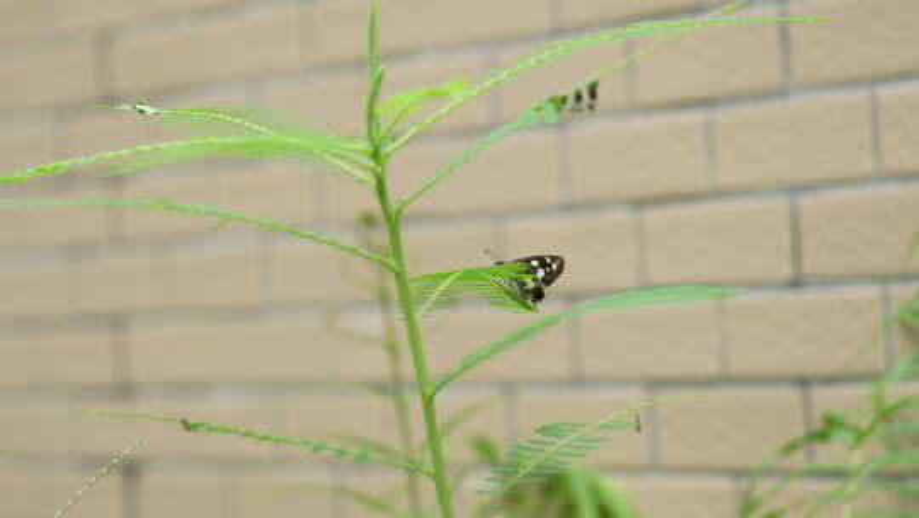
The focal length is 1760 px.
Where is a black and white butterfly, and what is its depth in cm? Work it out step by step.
Position in the image: (538, 273)
Opposite edges: (496, 263), (564, 270)
Apparent span = sqrt((564 - 496)**2 + (270 - 263)**2) = 68 px
Actual span ~ 2.2 cm
Distance from the camera = focal length * actual span / apparent span = 1760 * 2.2 / 68 = 56.9 cm
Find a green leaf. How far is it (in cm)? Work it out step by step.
Position in the image: (574, 50)
Opposite edges: (387, 149), (822, 19)
Apparent span = sqrt((822 - 387)**2 + (149 - 19)**2) = 454 px
Actual span ~ 12.9 cm
Distance from the camera = focal length * actual span / apparent span = 1760 * 12.9 / 454 = 50.0 cm
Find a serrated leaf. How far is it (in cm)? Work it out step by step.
Position in the image: (584, 307)
Opposite edges: (434, 379), (734, 290)
Apparent span = sqrt((734 - 434)**2 + (379 - 290)**2) = 313 px
Actual span ~ 9.2 cm
Distance from the camera = focal length * actual span / apparent span = 1760 * 9.2 / 313 = 51.7 cm
